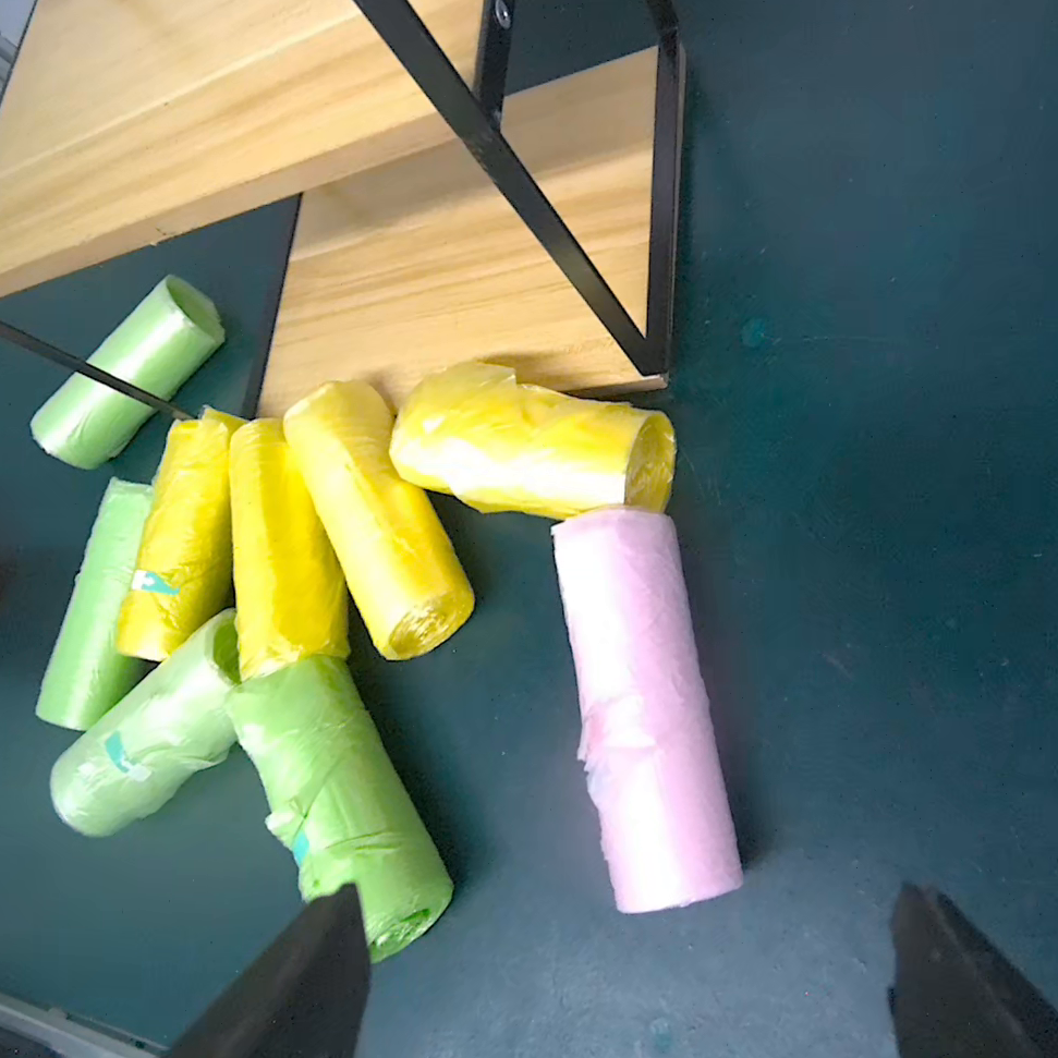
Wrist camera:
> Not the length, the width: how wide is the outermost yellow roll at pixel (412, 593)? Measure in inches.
Looks like 2 in.
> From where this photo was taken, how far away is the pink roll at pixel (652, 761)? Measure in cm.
It's about 27 cm away.
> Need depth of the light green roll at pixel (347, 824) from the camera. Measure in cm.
31 cm from the camera.
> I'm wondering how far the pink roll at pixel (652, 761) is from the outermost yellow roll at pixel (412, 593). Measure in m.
My estimate is 0.14 m.
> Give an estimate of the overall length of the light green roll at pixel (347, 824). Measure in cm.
Around 13 cm long.
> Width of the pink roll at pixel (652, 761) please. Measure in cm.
5 cm
